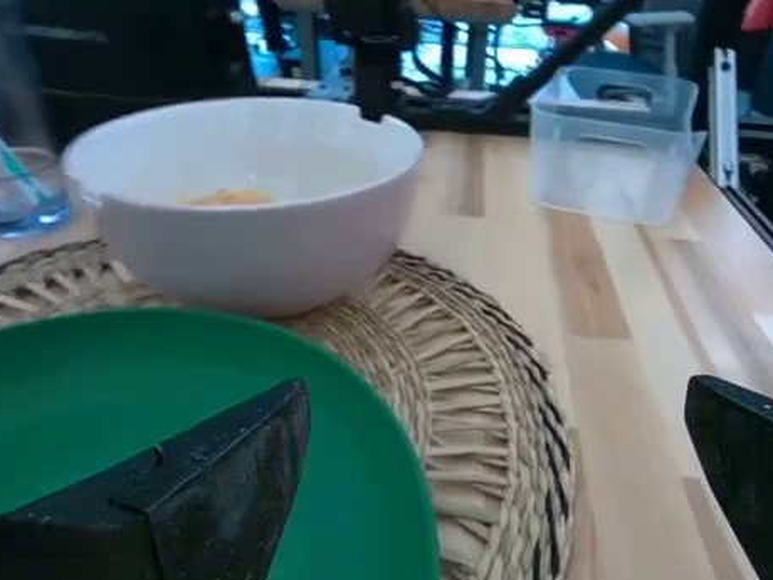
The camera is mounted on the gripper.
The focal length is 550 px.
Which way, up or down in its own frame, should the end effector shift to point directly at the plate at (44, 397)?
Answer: Down.
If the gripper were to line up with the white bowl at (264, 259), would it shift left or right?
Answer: Left.
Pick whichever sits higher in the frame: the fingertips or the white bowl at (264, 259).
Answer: The white bowl at (264, 259).
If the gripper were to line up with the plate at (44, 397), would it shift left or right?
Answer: Left.
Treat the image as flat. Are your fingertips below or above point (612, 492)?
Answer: Above.
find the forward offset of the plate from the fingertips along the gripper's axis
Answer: 11.4 centimetres.
